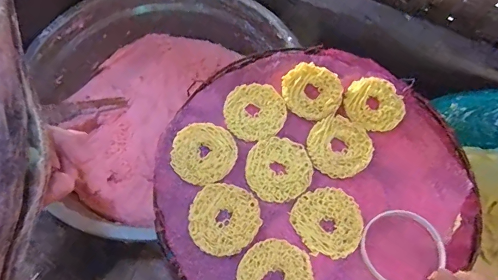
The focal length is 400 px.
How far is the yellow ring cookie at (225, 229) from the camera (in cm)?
45.2
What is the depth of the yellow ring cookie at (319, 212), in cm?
44.6
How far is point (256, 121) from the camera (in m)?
0.509
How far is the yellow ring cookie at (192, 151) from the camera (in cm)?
49.1
